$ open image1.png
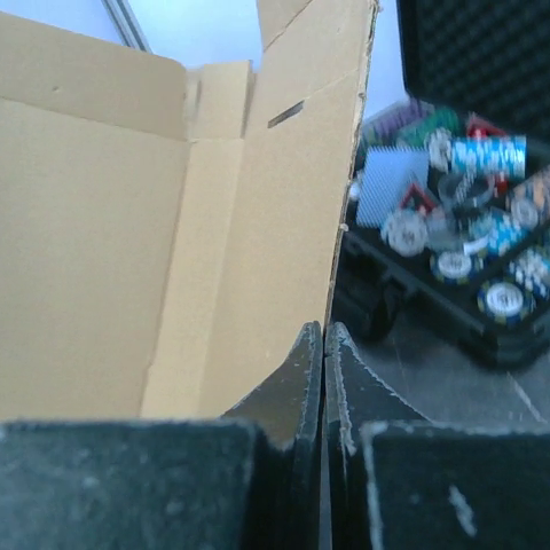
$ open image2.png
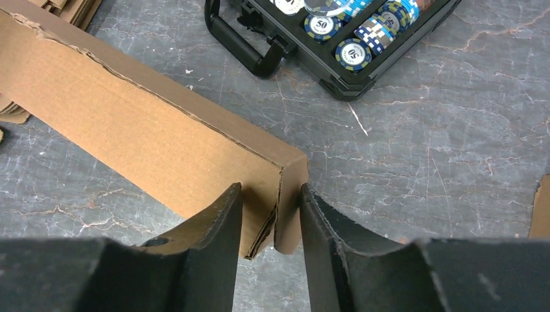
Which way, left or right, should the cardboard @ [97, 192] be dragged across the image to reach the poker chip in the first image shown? Right
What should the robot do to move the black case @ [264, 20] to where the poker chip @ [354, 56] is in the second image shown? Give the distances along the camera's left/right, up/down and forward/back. 103 mm to the right, 53 mm down and 23 mm back
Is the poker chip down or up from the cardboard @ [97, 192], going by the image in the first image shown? Down
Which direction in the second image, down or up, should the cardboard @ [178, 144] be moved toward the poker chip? Up
